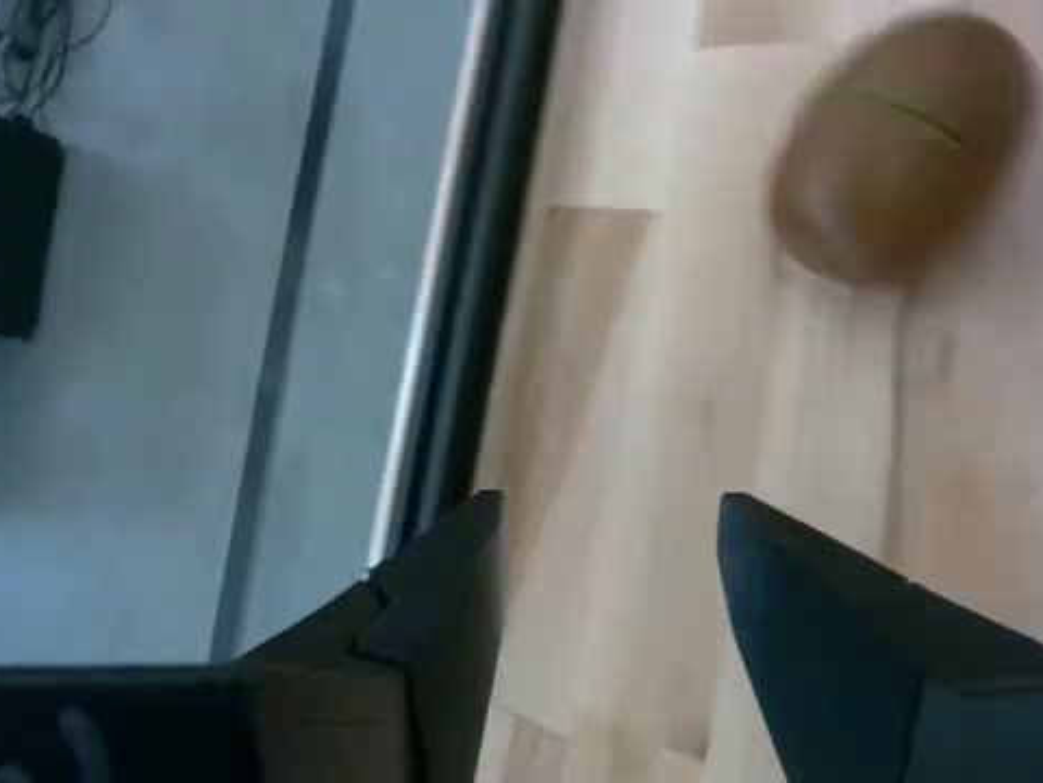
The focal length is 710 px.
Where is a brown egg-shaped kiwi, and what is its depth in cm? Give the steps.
Position in the image: (913, 120)
Edge pixels: (813, 89), (987, 200)
Span in pixels = √((987 − 813)² + (200 − 89)²) = 206 px
Physical span ≈ 4.6 cm
Distance = focal length × physical span ÷ span in pixels = 710 × 4.6 ÷ 206 = 15.9 cm
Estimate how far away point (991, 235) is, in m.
0.183
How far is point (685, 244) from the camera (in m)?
0.222
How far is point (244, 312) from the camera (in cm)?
151.9
